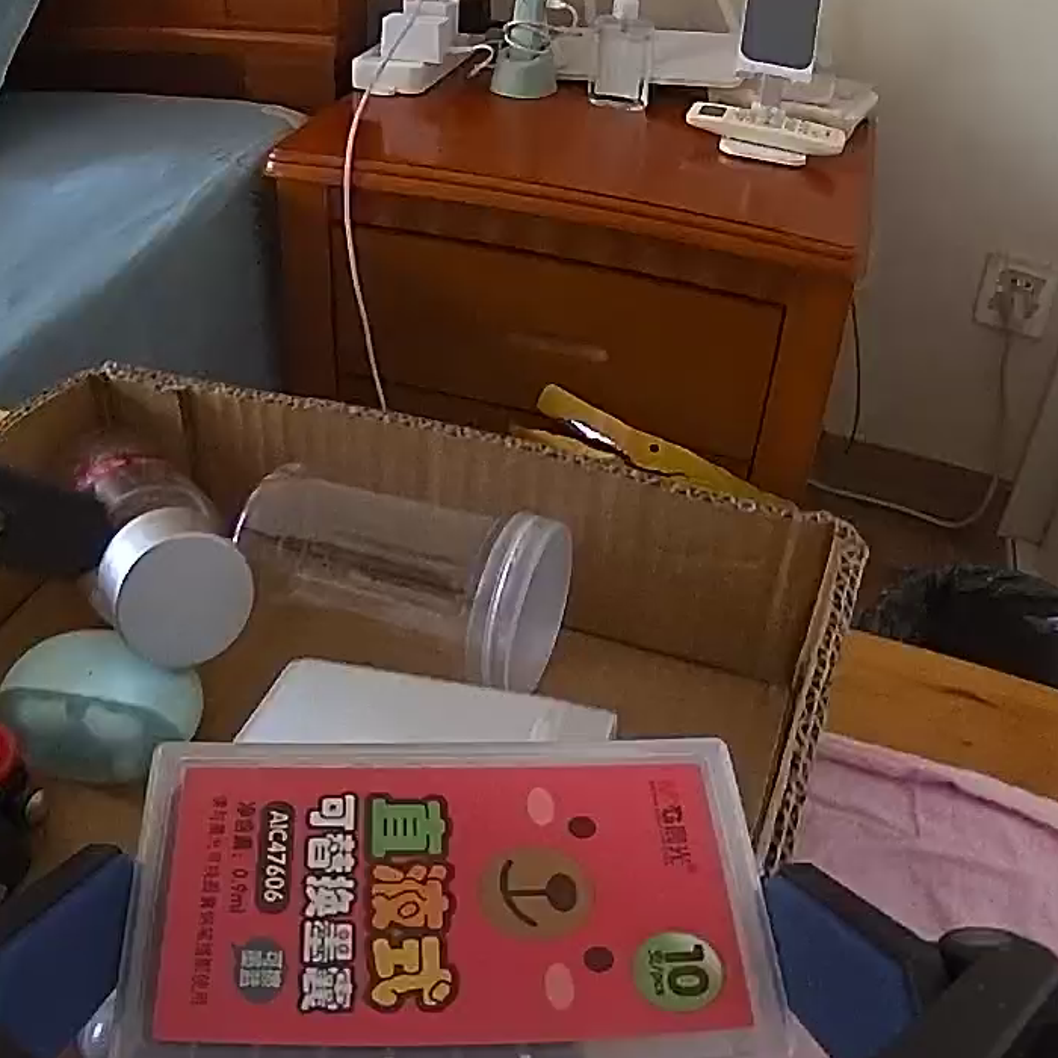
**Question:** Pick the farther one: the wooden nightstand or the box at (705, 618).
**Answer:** The wooden nightstand.

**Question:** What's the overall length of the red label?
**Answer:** 2.7 inches.

